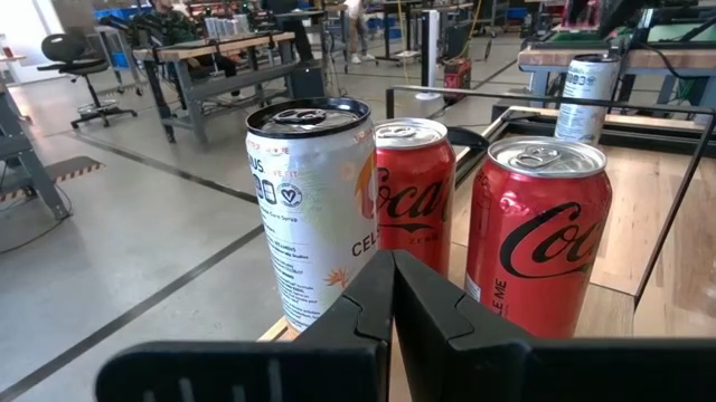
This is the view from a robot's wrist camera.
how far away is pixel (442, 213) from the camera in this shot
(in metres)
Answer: 0.228 m
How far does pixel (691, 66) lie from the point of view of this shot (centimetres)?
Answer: 126.2 cm
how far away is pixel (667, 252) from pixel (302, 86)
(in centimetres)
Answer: 338.6 cm
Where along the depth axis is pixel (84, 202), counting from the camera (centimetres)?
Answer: 252.9 cm
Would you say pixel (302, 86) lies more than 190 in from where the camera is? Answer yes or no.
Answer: no
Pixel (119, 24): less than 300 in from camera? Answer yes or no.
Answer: yes
